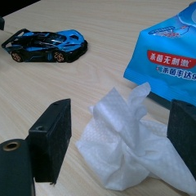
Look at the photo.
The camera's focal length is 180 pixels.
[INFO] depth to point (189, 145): 8.1 cm
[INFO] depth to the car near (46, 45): 29.6 cm
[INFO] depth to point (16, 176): 5.1 cm
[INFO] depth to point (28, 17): 53.3 cm
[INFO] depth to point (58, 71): 27.5 cm
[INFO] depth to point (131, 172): 12.3 cm
